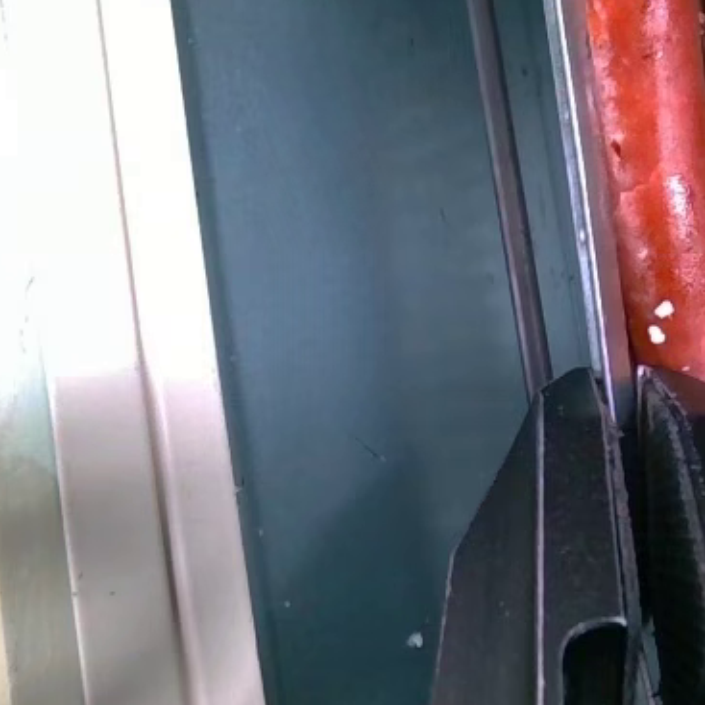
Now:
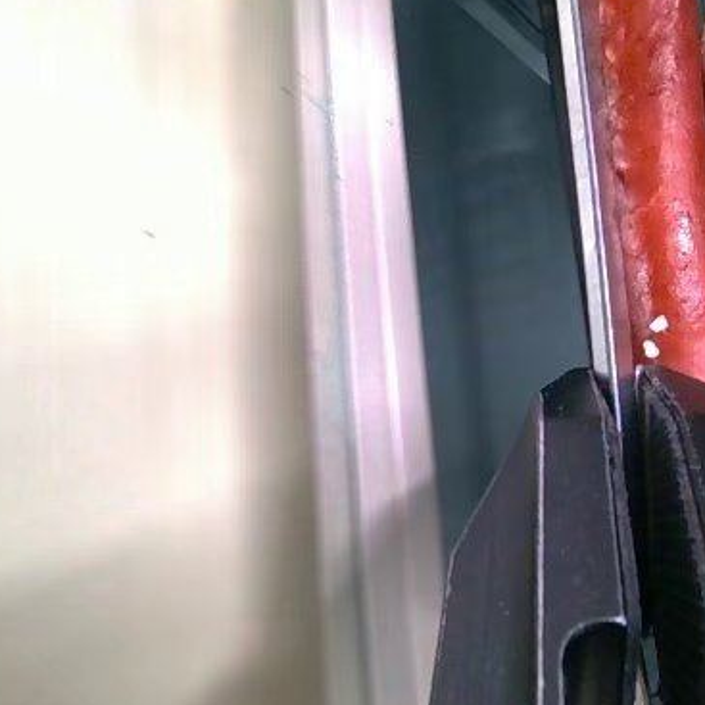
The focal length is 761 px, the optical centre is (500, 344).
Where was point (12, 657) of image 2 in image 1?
out of view
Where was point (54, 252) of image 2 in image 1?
out of view
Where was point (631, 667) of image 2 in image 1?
on the gripper
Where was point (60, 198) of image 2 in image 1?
out of view
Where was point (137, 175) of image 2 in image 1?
out of view
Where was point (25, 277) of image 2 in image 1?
out of view
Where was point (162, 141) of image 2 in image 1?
out of view
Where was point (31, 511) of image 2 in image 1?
out of view
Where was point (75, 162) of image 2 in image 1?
out of view
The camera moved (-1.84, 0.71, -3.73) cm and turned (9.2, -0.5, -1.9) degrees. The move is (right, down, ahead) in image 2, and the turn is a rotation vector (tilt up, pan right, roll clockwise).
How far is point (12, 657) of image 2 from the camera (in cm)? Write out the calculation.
Same point in image 1: out of view, so can't triangulate
Estimated depth: about 11.4 cm
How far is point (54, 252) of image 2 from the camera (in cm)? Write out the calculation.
Same point in image 1: out of view, so can't triangulate
Estimated depth: about 13.5 cm
